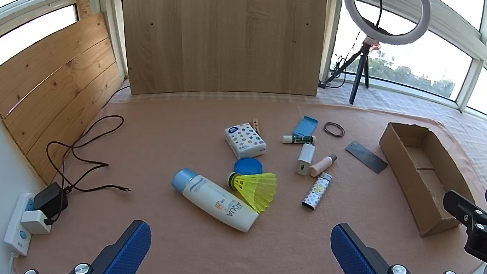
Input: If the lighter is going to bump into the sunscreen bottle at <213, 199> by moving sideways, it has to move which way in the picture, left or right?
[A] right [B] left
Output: B
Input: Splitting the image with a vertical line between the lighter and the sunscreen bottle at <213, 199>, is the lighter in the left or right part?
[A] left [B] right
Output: B
